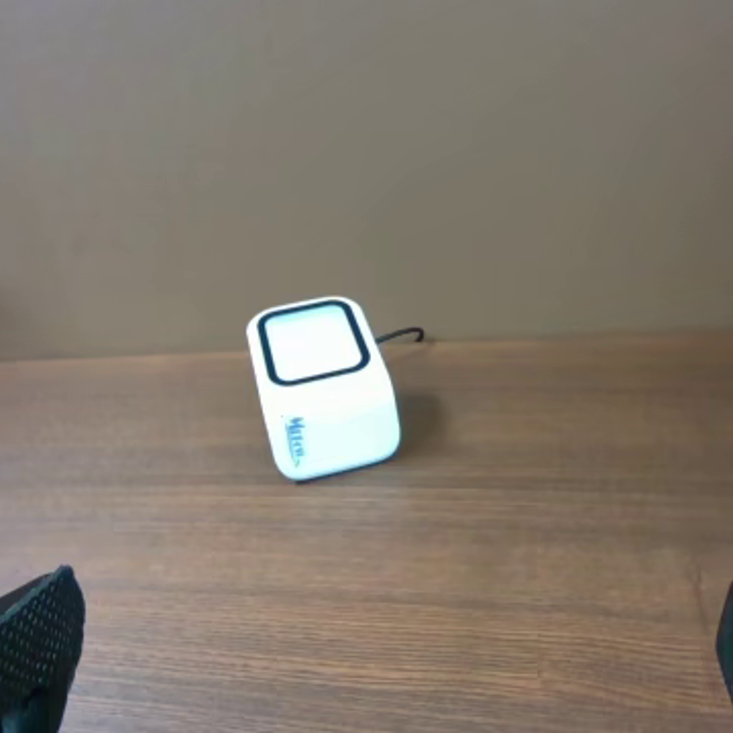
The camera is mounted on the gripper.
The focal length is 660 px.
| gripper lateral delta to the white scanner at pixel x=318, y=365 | Left by 6.0 cm. |
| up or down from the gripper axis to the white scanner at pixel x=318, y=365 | Down. |
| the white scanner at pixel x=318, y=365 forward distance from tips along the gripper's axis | 34.7 cm. |
